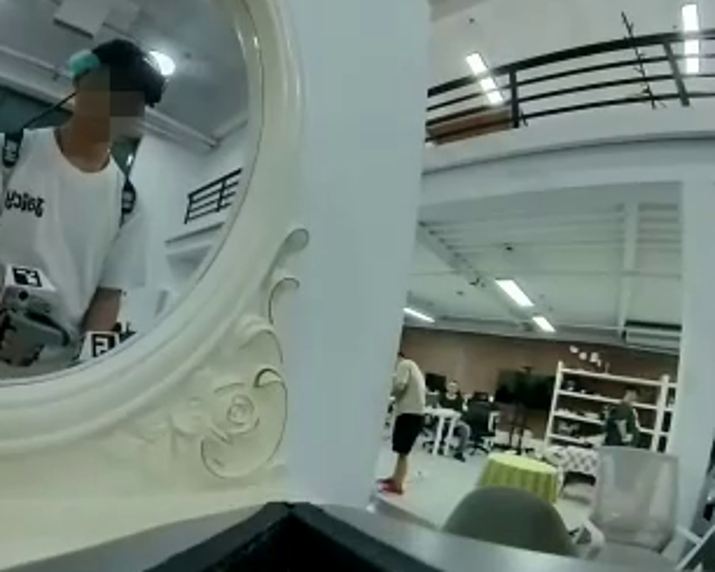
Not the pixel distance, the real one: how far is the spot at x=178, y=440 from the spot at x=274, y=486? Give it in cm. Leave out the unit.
15.9
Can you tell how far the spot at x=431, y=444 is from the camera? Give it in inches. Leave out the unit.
198.8
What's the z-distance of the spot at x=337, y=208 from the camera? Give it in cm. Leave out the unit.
51.8
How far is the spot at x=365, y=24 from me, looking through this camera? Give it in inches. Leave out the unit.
23.6
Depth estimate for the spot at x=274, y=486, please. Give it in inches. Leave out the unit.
15.6
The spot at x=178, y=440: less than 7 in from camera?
no
